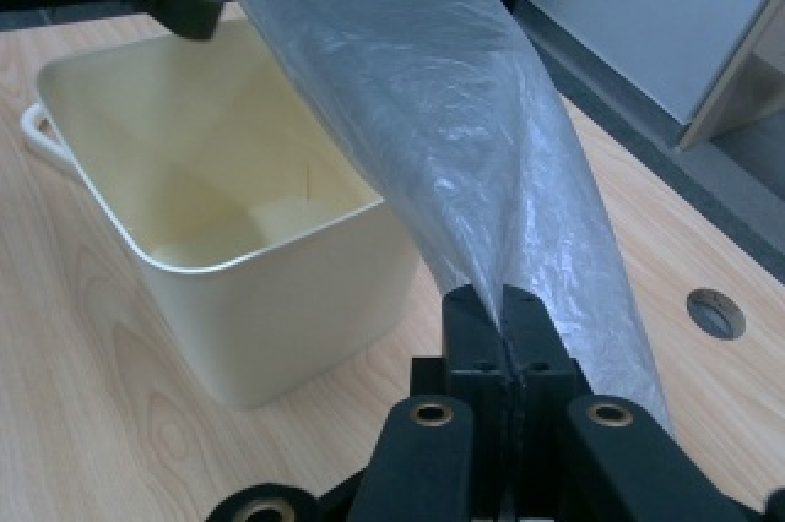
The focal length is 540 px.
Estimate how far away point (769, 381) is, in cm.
39.4
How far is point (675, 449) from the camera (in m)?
0.063
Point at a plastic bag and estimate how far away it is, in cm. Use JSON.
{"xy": [418, 72], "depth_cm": 13.7}
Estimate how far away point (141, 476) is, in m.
0.283
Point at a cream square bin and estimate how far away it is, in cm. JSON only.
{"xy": [222, 116], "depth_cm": 33.3}
